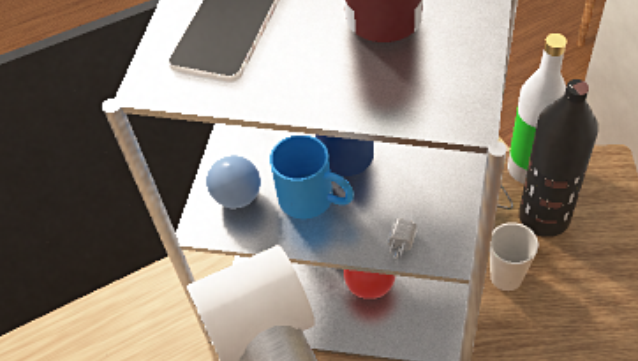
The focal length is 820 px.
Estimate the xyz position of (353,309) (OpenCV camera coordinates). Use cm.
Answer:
(5.4, 19.7, 124.9)

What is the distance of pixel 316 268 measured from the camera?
1.298m

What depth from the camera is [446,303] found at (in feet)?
4.068

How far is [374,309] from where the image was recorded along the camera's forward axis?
4.088 feet

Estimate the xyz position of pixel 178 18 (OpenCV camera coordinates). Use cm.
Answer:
(-14.6, -17.2, 90.5)

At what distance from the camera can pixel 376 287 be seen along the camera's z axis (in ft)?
3.965

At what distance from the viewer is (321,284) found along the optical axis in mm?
1280

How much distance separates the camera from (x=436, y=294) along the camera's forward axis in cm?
125.1

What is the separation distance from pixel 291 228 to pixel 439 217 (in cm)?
18.7

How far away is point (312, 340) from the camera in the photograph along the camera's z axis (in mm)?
1224

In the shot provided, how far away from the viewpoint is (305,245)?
1.023m

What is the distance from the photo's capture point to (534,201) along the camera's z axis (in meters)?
1.250

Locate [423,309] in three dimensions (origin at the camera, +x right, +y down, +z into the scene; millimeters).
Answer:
(161, 197, 1238)
